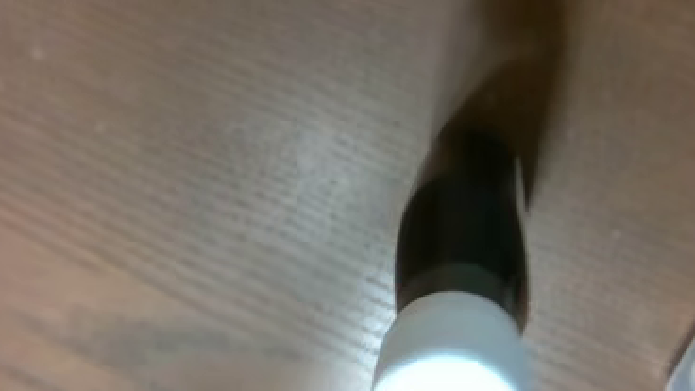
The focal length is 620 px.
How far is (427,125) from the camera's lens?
0.674ft

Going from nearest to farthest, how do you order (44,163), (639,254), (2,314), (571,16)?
(571,16) → (639,254) → (44,163) → (2,314)

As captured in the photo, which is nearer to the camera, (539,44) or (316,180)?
(539,44)

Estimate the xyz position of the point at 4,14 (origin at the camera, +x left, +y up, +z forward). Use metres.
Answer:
(0.116, 0.062, 0.226)

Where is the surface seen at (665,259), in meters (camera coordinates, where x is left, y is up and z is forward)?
(-0.112, -0.022, 0.202)

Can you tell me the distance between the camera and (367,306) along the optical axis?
0.776ft

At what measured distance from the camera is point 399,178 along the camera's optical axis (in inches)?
8.46

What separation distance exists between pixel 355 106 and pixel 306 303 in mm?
81

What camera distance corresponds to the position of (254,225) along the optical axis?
235mm

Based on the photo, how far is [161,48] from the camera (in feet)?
0.714

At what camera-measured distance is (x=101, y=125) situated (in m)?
0.234

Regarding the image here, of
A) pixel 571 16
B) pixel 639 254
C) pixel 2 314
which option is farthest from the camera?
pixel 2 314

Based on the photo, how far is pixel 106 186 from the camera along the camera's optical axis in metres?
0.243

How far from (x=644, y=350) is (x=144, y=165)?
19.8 centimetres

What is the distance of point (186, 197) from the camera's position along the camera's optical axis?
9.32 inches

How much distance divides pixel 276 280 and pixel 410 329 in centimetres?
13.2

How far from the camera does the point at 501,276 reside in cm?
13.1

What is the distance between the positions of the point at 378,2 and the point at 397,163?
53 mm

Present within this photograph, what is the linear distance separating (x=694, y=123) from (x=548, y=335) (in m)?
0.092

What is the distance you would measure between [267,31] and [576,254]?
13.0 cm

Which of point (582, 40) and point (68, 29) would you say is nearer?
point (582, 40)

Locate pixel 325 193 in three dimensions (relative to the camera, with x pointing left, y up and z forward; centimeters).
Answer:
(0.7, 0.1, 22.3)

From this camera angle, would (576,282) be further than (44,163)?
No
